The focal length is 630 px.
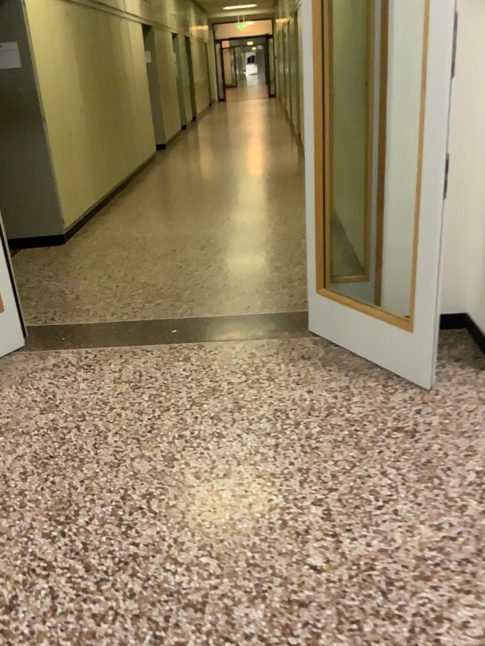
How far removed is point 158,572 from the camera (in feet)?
6.61

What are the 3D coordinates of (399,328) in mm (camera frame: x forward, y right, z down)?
(3036, 750, 28)

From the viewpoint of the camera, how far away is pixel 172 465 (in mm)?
2557

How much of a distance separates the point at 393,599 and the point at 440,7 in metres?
2.09

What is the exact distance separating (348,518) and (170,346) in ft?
5.70

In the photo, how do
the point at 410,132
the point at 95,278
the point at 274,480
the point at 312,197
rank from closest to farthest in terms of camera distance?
1. the point at 274,480
2. the point at 410,132
3. the point at 312,197
4. the point at 95,278

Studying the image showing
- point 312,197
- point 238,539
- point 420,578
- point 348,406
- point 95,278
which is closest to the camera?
point 420,578

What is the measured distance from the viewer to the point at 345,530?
2.14 metres

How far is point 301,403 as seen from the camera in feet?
9.71

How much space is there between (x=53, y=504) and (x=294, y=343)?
170cm

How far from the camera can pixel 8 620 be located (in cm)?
186

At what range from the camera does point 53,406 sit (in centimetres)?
307

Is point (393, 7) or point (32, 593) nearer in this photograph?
point (32, 593)

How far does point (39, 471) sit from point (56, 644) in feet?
2.95

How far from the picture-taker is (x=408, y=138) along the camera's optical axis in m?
3.20

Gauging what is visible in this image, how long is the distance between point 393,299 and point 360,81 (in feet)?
3.80

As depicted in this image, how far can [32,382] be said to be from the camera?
3.33m

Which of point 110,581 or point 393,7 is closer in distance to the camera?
point 110,581

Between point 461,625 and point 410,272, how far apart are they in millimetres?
1508

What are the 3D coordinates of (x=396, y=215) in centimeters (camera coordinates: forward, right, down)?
(342, 83, -58)

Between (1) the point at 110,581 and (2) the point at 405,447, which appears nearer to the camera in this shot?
(1) the point at 110,581

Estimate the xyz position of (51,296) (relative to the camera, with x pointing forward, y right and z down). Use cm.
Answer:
(456, -140, -20)

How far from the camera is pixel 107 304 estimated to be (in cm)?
433
